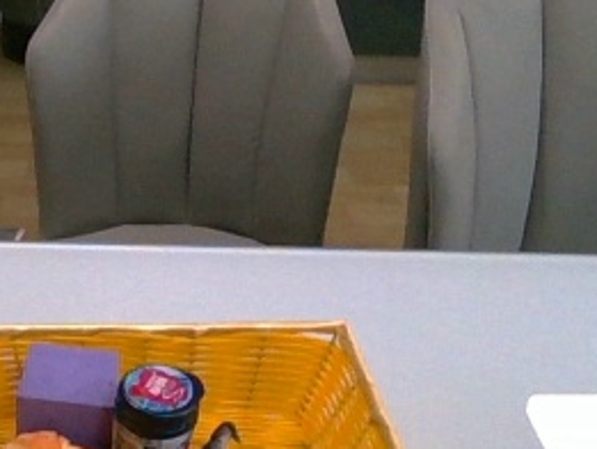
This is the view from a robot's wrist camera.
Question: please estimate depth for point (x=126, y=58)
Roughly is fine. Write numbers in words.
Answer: Forty-seven inches.

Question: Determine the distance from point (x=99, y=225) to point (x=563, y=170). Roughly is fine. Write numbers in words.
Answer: Twenty-four inches.

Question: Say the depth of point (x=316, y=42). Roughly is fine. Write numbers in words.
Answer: Forty-five inches.

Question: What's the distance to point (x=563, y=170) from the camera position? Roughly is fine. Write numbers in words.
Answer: Forty-eight inches.

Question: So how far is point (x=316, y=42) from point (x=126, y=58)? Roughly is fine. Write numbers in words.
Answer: Ten inches.

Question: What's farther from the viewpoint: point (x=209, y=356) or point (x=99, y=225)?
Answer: Point (x=99, y=225).

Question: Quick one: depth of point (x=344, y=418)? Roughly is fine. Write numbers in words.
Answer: Twenty-three inches.

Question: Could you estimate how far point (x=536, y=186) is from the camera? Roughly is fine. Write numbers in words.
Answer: Forty-eight inches.

